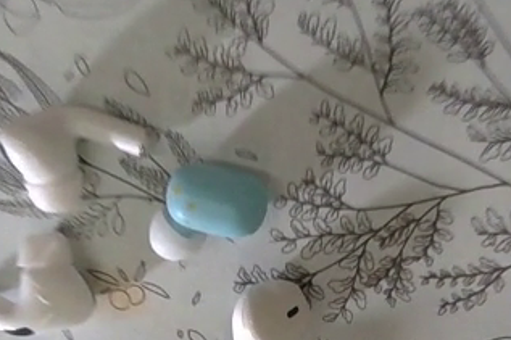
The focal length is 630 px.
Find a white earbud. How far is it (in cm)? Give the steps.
Location: (57, 300)
Edge pixels: (1, 330), (72, 264)
Apparent span = sqrt((72 - 1)**2 + (330 - 264)**2) = 97 px
Actual span ~ 2.1 cm
Distance from the camera = focal length * actual span / apparent span = 630 * 2.1 / 97 = 13.6 cm
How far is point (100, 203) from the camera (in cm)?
14.6
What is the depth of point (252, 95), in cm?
13.8
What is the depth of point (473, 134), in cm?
13.3
